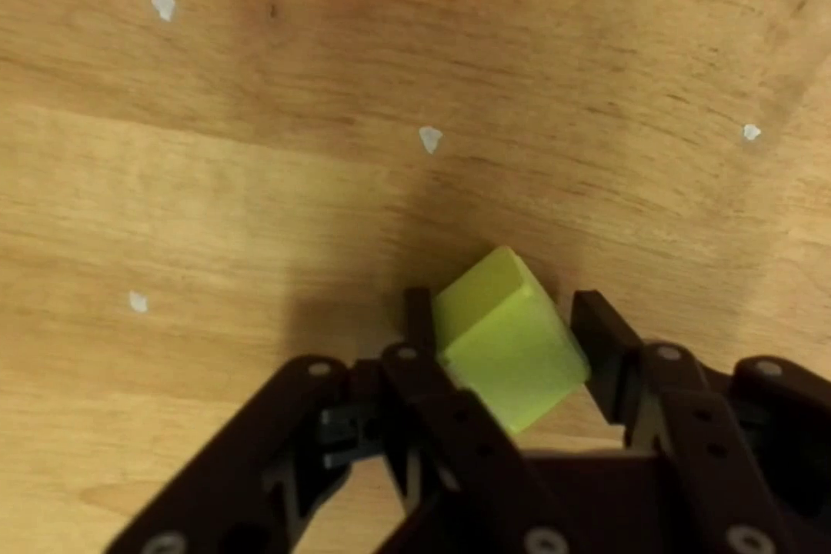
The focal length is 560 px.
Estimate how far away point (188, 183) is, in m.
0.149
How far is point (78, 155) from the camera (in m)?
0.144
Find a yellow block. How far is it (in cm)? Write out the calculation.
Pixel: (515, 354)
Edges: (457, 278), (552, 408)
Span in the image = √((552 − 457)² + (408 − 278)²) = 161 px
Physical span ≈ 4.4 cm
Distance = focal length × physical span ÷ span in the image = 560 × 4.4 ÷ 161 = 15.3 cm
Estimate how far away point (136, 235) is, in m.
0.151
